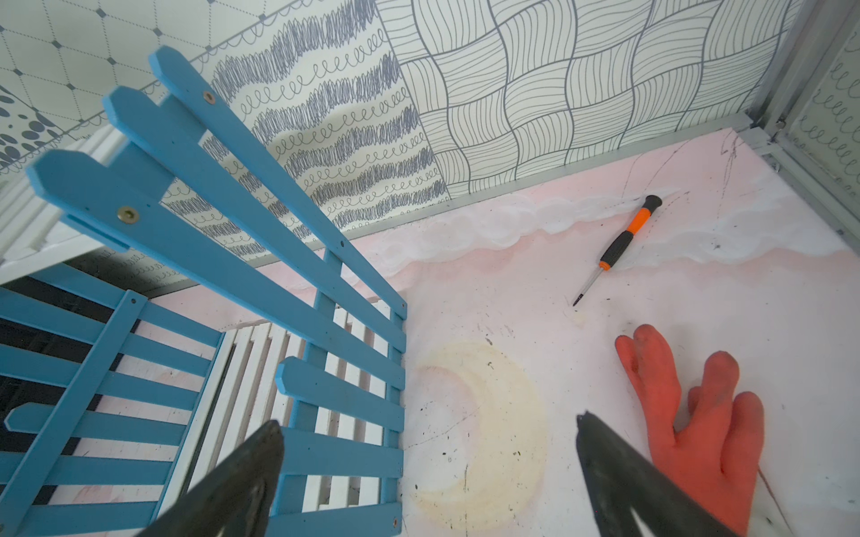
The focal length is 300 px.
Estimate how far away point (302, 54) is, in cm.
30.7
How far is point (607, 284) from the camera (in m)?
0.306
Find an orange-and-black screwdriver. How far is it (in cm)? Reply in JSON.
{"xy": [619, 245], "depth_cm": 31.0}
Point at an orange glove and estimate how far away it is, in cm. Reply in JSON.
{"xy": [709, 455], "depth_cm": 19.9}
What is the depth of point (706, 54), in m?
0.320
